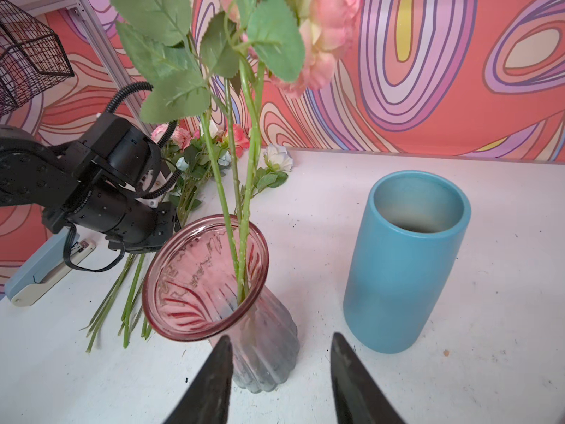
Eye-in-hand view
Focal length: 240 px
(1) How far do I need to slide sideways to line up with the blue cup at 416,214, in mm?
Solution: 130 mm to the right, roughly.
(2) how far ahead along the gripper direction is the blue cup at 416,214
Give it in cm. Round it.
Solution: Roughly 14 cm.
